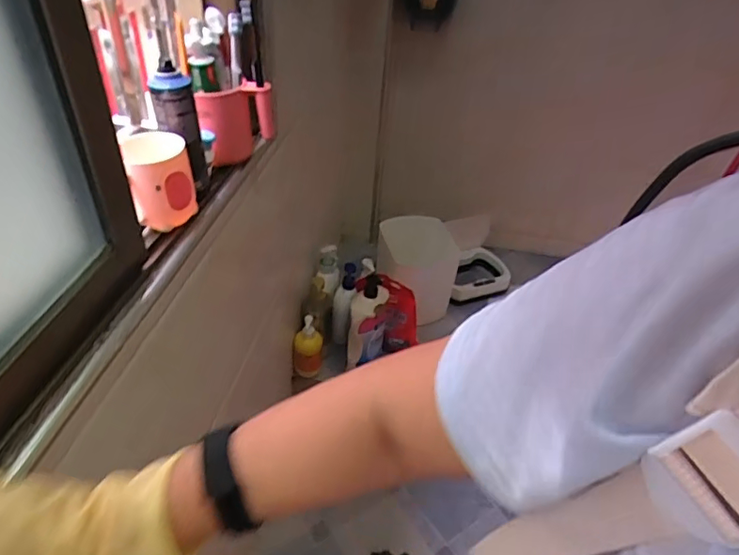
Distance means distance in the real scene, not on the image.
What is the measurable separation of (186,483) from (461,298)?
4.690 ft

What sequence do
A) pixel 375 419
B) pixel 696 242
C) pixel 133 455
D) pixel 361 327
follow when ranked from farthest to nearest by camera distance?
pixel 133 455 > pixel 361 327 > pixel 375 419 > pixel 696 242

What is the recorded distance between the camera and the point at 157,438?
1481mm

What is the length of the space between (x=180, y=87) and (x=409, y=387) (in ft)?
1.76

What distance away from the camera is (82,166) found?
0.50m

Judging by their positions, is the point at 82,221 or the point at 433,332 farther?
the point at 433,332

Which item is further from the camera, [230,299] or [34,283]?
[230,299]

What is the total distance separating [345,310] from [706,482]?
55.06 inches

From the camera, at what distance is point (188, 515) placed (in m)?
0.33

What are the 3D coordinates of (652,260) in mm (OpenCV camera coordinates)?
(96, -6, 178)

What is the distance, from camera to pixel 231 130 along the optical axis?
0.83m

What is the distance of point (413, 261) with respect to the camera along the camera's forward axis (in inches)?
69.25

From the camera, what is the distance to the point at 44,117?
46.3cm

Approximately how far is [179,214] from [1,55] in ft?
0.90

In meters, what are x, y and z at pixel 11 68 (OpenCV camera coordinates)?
(-0.292, -0.171, 0.431)

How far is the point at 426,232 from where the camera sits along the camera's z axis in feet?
5.66

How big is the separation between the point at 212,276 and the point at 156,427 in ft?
1.55

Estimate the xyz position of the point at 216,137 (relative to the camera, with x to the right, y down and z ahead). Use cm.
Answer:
(-23.3, -21.3, 80.4)

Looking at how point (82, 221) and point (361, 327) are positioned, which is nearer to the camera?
point (82, 221)

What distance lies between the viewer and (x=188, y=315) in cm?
141.5

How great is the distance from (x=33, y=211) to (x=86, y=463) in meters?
1.15

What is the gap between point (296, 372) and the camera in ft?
4.76

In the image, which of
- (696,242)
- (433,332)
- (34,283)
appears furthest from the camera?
(433,332)
